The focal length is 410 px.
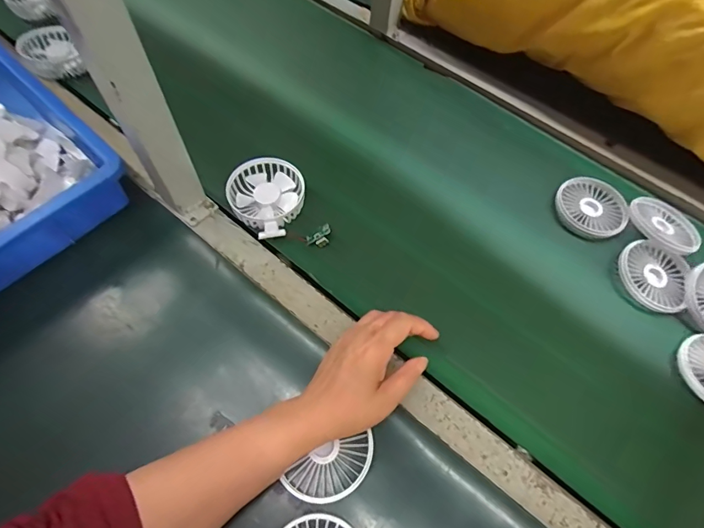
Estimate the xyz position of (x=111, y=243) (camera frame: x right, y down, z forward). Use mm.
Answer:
(-286, -25, 494)

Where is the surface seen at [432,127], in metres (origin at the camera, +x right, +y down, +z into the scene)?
(0.110, -0.187, 0.565)

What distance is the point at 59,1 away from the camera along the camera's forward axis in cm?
27.6

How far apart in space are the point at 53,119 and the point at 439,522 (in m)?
0.544

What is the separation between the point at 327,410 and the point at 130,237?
1.081 feet

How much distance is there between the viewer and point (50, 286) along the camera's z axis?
464 millimetres

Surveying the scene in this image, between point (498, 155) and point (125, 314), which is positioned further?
point (498, 155)

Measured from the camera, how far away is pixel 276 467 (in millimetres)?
338

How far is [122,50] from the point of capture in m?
0.304

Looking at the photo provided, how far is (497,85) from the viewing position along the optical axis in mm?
666

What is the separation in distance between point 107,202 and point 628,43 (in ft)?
2.118

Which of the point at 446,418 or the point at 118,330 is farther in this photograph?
the point at 118,330

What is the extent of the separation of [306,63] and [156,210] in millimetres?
338

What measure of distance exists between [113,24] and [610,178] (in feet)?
1.884

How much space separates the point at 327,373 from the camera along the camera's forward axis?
364 millimetres

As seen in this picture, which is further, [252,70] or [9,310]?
[252,70]

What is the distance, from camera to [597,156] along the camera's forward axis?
22.31 inches

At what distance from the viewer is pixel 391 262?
599 millimetres

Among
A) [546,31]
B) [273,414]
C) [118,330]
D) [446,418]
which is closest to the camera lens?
[273,414]

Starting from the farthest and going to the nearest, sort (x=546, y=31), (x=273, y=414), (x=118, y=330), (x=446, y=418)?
(x=546, y=31), (x=118, y=330), (x=446, y=418), (x=273, y=414)

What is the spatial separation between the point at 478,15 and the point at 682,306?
0.468m

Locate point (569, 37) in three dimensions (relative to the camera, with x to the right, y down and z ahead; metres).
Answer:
(0.284, -0.296, 0.540)

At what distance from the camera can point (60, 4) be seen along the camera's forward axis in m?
0.274
